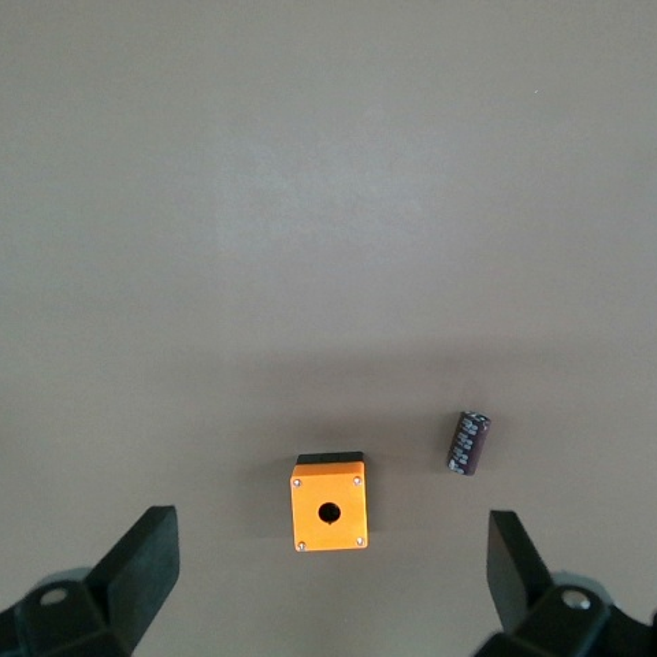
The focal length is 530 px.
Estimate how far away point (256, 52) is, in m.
0.52
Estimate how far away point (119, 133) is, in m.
0.52
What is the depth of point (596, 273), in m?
0.55
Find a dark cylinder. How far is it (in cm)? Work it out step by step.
Position in the image: (471, 431)
Edges: (458, 473), (477, 414)
Size in pixels = sqrt((477 - 458)^2 + (473 - 414)^2) = 62 px
Physical size: about 6.5 cm
Distance = focal length * physical size / size in pixels = 530 * 6.5 / 62 = 55.6 cm
